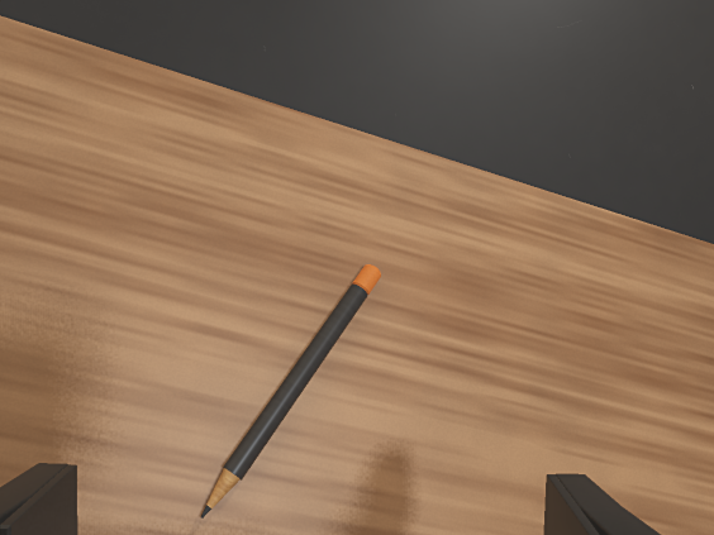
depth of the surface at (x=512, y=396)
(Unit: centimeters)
27.8 cm
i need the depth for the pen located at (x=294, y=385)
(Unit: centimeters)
24.7 cm
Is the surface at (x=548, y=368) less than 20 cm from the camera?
no
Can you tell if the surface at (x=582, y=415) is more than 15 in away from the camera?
no
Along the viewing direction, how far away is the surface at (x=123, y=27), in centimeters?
27.7 cm
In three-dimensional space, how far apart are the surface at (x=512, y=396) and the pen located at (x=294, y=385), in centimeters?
9.3 cm
